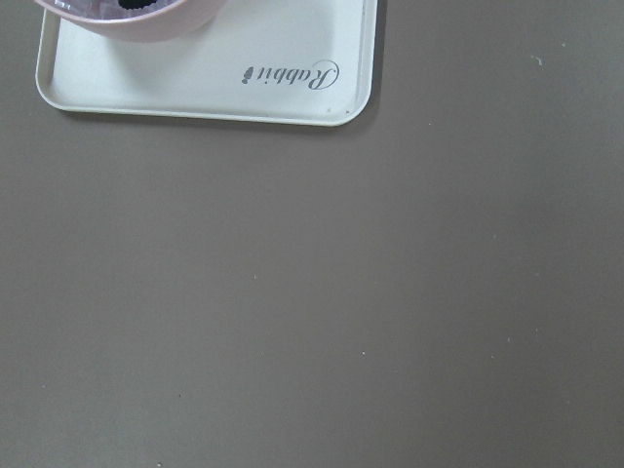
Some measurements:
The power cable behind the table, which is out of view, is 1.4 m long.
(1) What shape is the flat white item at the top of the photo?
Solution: It is a rectangle with rounded corners.
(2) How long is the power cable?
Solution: 1.4 m long
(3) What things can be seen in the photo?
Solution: A white tray with a pink bowl-like container on it, holding something black, on a grey-brown surface.
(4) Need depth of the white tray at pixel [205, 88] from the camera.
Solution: 410 millimeters
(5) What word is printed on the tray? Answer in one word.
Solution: Rabbit
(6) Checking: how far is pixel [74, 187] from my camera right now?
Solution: 415 millimeters
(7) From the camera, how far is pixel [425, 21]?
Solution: 407 millimeters
